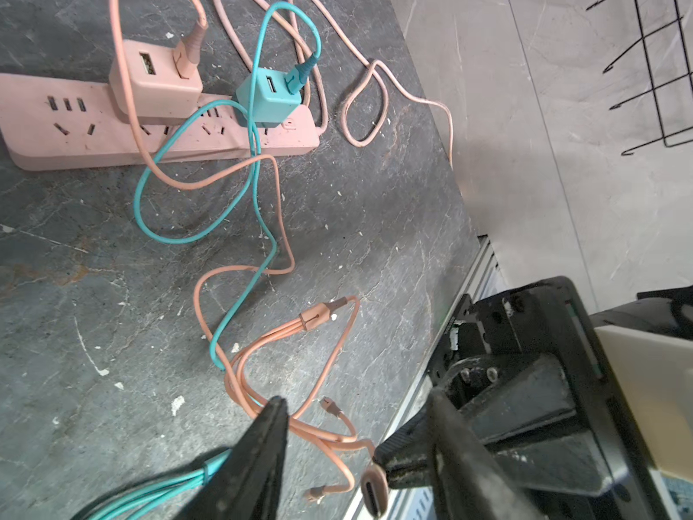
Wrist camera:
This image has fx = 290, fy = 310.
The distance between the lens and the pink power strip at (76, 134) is 7.0 inches.
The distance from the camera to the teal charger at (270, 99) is 8.8 inches.
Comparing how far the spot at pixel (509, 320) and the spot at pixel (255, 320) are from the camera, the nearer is the spot at pixel (509, 320).
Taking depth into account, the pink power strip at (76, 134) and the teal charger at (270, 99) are 4.8 inches apart.
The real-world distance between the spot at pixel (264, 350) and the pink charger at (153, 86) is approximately 7.9 inches.
